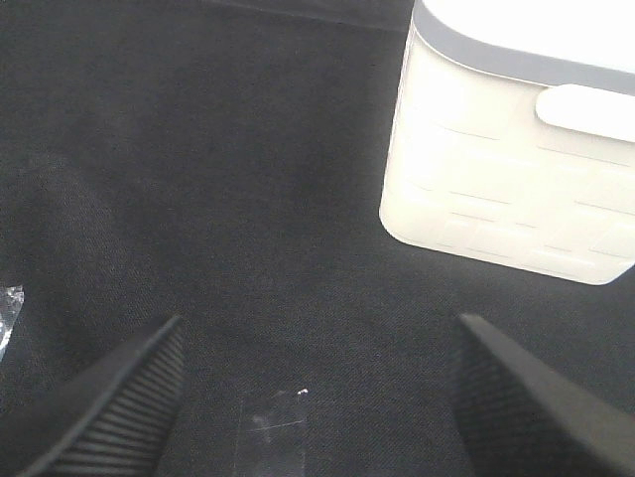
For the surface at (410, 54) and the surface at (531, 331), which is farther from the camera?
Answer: The surface at (531, 331)
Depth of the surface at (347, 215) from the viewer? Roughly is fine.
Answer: 18 inches
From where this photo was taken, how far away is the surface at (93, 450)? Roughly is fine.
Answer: 3 inches
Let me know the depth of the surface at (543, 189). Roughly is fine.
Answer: 14 inches
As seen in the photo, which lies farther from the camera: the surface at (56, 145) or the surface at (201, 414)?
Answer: The surface at (56, 145)
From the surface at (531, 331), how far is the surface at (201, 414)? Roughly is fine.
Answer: 10 inches
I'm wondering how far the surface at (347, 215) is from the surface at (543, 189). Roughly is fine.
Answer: 7 inches
